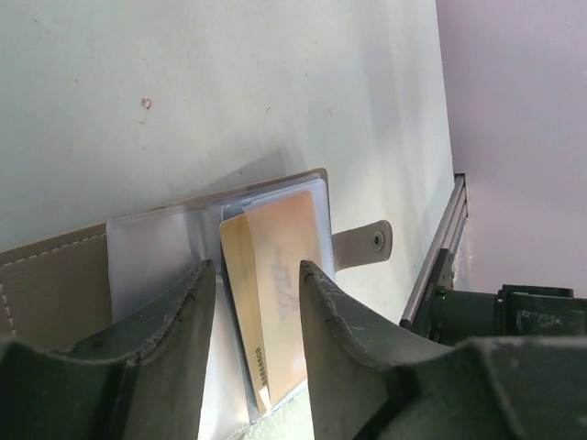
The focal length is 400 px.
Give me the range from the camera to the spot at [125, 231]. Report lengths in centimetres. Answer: The camera is 11.9 centimetres from the spot at [125, 231].
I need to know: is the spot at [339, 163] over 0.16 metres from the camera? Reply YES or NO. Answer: YES.
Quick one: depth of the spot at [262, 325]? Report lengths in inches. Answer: It's about 6.4 inches away.
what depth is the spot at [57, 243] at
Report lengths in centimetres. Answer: 10.2 centimetres.
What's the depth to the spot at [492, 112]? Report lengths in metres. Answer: About 0.620 metres from the camera.
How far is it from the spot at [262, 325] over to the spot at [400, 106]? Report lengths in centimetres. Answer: Somewhere around 29.0 centimetres.
